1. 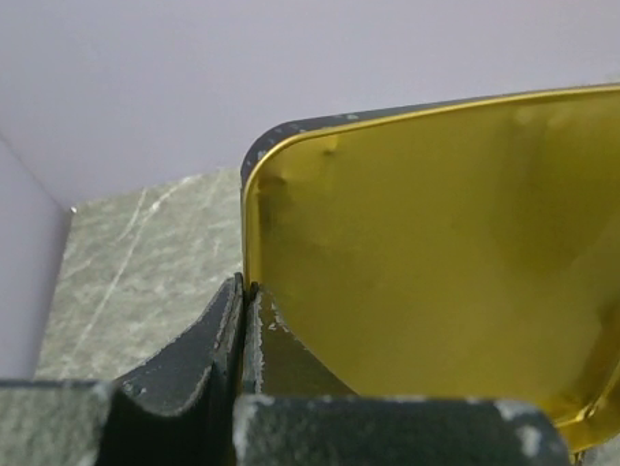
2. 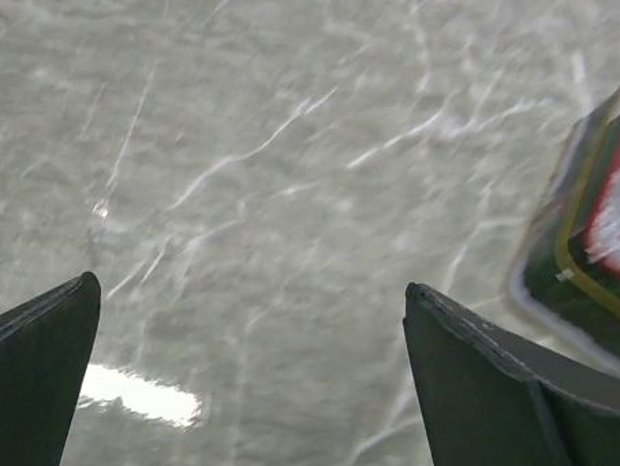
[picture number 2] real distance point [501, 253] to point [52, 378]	10in.
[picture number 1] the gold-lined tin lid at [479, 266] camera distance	7in.
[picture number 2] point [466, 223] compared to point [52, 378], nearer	Point [52, 378].
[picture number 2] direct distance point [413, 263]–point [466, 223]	2in.
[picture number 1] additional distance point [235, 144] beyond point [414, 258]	22in.
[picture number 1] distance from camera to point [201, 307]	24in.
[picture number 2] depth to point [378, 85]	13in.
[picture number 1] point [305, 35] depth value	24in.
